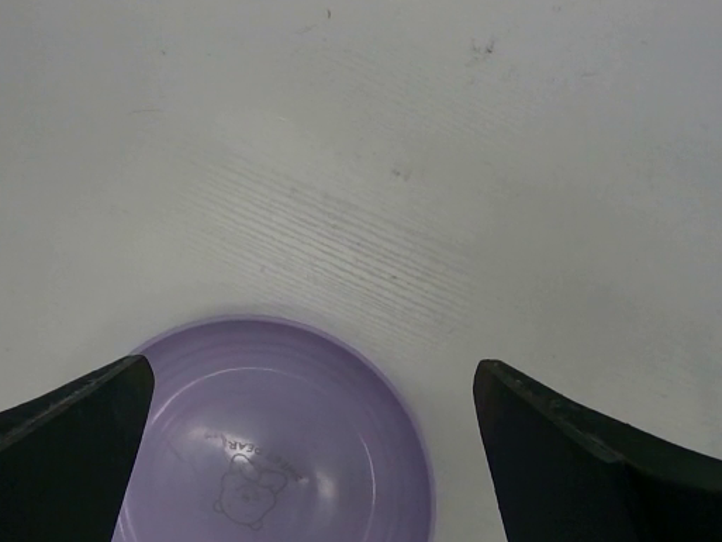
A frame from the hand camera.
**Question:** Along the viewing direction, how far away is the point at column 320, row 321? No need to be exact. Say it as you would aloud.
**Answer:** Three hundred nine millimetres

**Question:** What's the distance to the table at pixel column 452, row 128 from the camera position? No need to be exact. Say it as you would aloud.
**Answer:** Three hundred twenty-three millimetres

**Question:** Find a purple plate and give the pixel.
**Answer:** column 269, row 493

